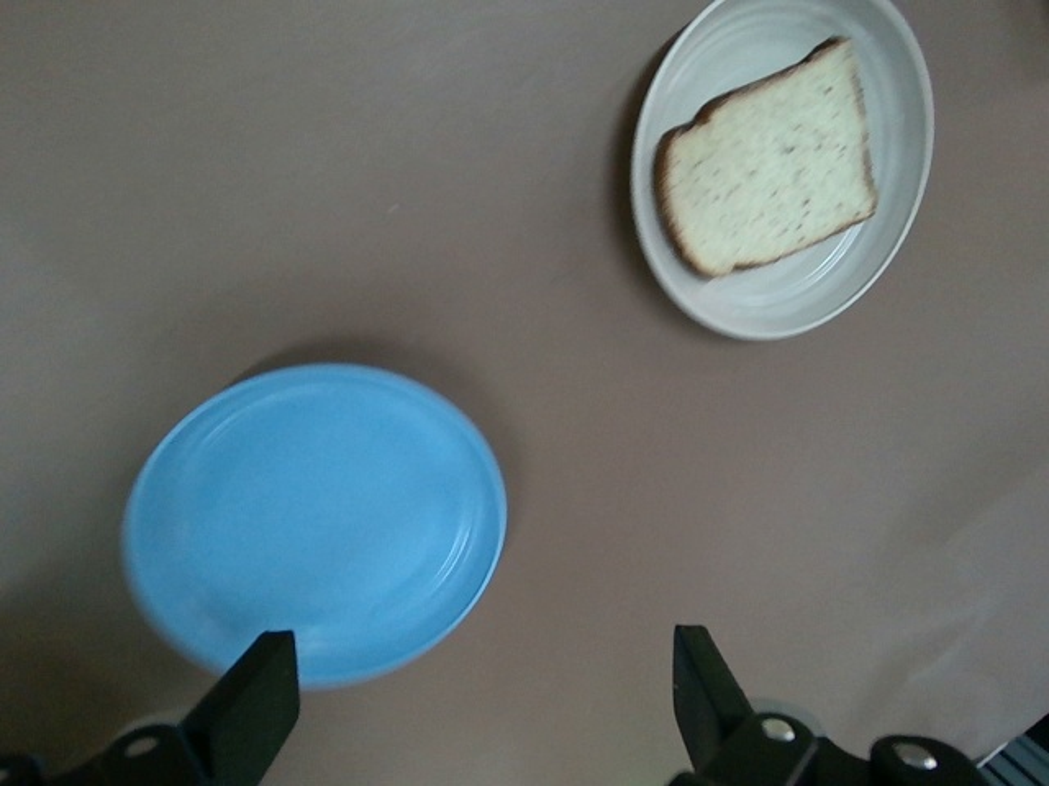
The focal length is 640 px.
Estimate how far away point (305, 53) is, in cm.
29.9
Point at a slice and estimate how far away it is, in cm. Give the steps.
Location: (762, 179)
Edge pixels: (735, 90), (812, 243)
Span in pixels = √((812 - 735)² + (243 - 90)²) = 171 px
Real span ≈ 10.5 cm
Distance from the camera = focal length · real span / span in pixels = 640 · 10.5 / 171 = 39.3 cm
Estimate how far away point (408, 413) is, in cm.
35.3
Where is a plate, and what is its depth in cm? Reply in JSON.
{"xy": [738, 41], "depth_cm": 34.8}
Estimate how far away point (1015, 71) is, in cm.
41.3
